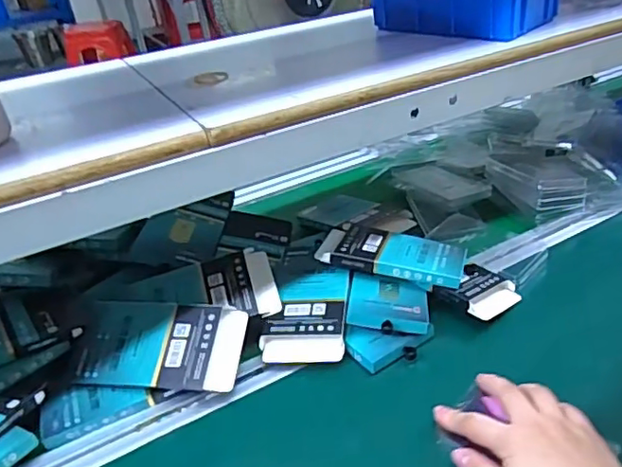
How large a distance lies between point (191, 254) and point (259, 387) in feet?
0.568

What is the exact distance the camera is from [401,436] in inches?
18.64

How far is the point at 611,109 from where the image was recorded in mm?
860

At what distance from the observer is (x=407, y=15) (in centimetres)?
66.3

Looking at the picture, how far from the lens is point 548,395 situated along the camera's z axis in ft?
1.450

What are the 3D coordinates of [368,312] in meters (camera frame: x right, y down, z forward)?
(0.057, 0.076, 0.562)

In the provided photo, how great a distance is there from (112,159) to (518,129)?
611 mm

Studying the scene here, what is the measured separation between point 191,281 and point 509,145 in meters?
0.482

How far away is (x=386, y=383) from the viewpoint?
52.3 cm

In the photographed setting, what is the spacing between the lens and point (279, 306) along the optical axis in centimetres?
58.6

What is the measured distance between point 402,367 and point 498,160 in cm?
38.0

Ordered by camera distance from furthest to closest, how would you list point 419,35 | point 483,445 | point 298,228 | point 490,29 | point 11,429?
point 298,228, point 419,35, point 490,29, point 11,429, point 483,445

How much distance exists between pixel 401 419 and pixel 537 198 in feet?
1.179

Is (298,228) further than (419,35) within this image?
Yes

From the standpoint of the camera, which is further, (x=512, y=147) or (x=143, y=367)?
(x=512, y=147)

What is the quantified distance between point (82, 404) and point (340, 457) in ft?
0.767

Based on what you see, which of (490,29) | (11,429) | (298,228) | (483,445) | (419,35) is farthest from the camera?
(298,228)

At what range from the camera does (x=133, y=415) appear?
0.533 meters

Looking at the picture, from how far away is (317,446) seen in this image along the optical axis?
478mm

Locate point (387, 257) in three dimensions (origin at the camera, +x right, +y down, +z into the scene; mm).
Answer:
(81, 24, 600)

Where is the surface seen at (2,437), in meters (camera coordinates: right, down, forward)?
(-0.242, 0.162, 0.500)

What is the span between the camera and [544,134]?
808mm

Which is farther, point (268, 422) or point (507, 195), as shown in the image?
point (507, 195)
